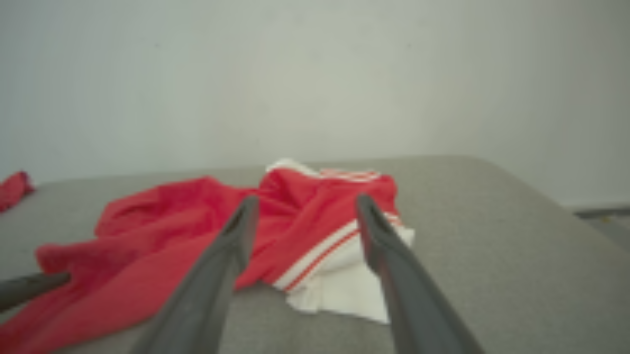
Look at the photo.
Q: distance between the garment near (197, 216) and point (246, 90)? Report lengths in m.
0.421 m
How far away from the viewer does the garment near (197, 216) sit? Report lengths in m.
0.276 m
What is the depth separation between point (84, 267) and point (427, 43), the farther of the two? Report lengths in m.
0.316 m
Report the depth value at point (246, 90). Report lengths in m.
0.589 m
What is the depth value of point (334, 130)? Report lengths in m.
0.635 m
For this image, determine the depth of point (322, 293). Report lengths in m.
0.213 m
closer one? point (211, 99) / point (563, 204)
point (211, 99)
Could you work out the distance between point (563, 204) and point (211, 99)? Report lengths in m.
1.093 m
